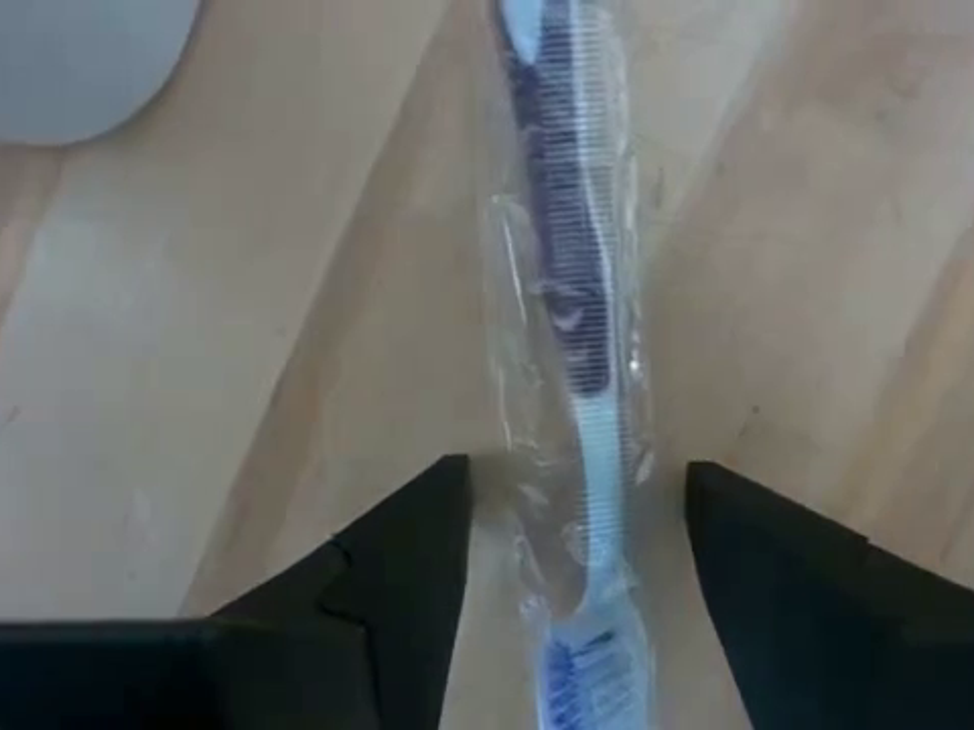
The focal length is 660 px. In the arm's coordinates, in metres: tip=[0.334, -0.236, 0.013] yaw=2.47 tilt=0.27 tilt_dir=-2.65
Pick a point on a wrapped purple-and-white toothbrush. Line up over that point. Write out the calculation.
Wrapped purple-and-white toothbrush: at (573, 305)
Spot straight below the gripper: (579, 485)
Offset right in the picture ≈ -0.002 m
Offset up in the picture ≈ 0.029 m
Picture right, in the arm's axes = (cos(yaw), sin(yaw)) = (cos(2.47), sin(2.47)) = (-0.783, 0.622)
Picture up, in the arm's axes = (-sin(yaw), cos(yaw)) = (-0.622, -0.783)
Move = offset right · picture right + offset up · picture up = -0.002 · (-0.783, 0.622) + 0.029 · (-0.622, -0.783) = (-0.016, -0.024) m
Target = tip + move = (0.334, -0.236) + (-0.016, -0.024) = (0.318, -0.260) m
Length of the move = √((-0.016)² + (-0.024)²) = 0.029 m
Lined up to begin with (within 0.02 m)? 0.029 ≥ 0.02, so no
